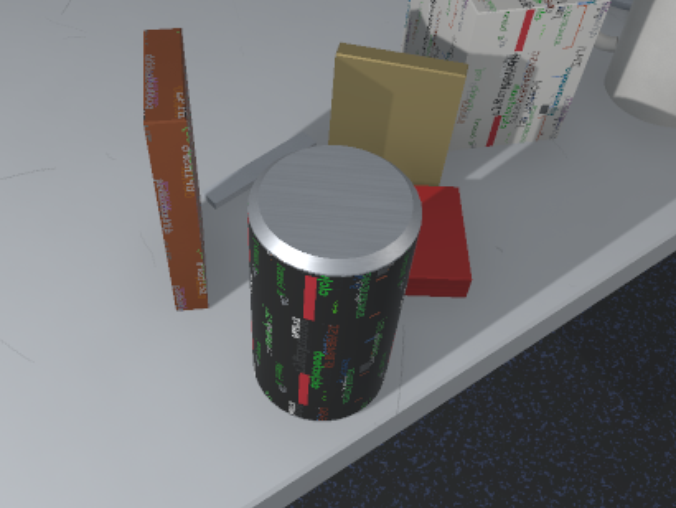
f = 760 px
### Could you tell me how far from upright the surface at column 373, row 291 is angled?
0°

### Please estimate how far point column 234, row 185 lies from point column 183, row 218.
11.2cm

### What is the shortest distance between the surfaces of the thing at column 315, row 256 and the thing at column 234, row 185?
8.6cm

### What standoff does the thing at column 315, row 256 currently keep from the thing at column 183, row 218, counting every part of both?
3.4cm

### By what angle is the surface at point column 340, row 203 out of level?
0°

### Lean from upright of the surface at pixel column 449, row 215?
90°

